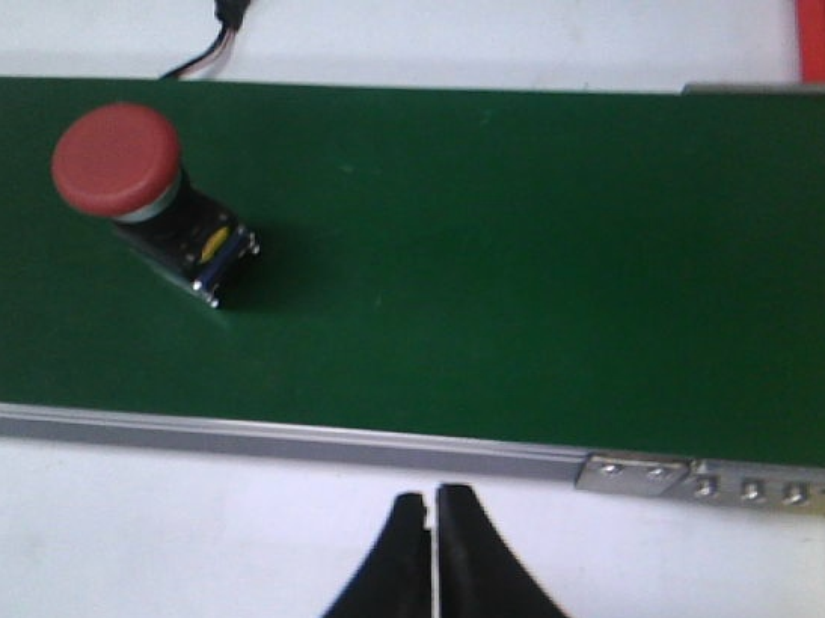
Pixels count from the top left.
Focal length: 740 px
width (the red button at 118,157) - 37 mm
